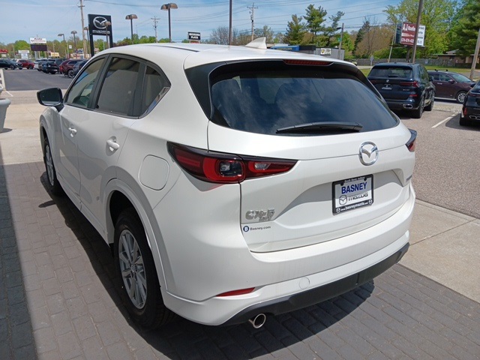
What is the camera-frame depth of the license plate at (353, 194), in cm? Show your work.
Opposite edges: (332, 194), (373, 194)
Physical size across the view ≈ 20.7 cm
Size in pixels = 373 − 332 = 41 px
Focal length ≈ 360 px
Depth = focal length × physical size / size in pixels = 360 × 20.7 / 41 = 181.8 cm
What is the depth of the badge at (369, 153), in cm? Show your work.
Opposite edges: (368, 141), (368, 165)
Physical size across the view ≈ 11.4 cm
Size in pixels = 165 − 141 = 24 px
Depth = focal length × physical size / size in pixels = 360 × 11.4 / 24 = 171.0 cm
